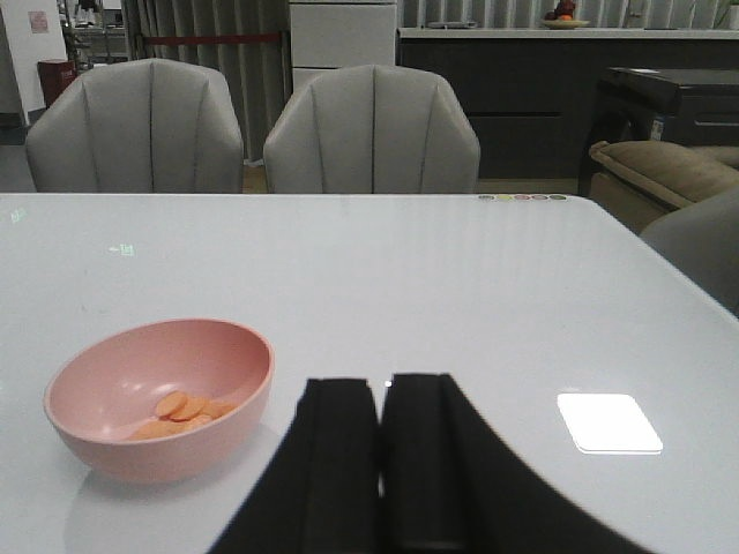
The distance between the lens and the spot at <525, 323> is 0.54 meters.
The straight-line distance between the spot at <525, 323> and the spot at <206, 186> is 0.96 meters.
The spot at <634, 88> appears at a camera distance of 1.81 meters.
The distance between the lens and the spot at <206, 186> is 1.31 meters.
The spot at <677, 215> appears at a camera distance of 0.71 meters.
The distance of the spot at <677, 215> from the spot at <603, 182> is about 0.91 meters.
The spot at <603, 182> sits 1.56 meters from the camera.
